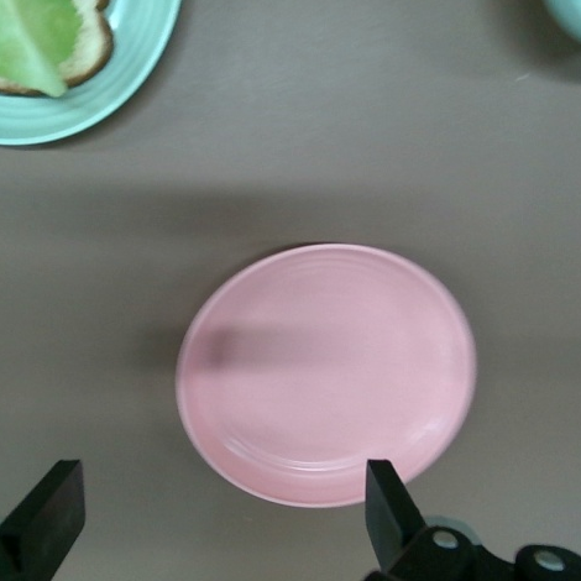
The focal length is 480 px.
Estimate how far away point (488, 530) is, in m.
0.40
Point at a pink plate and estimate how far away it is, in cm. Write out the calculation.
Pixel: (328, 359)
Endpoints: (189, 435), (461, 313)
Apparent size = sqrt((461 - 189)^2 + (435 - 313)^2) = 298 px
True size: about 19.9 cm
Distance = focal length * true size / apparent size = 480 * 19.9 / 298 = 32.1 cm
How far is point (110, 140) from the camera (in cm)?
29.0
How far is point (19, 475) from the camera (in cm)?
36.3
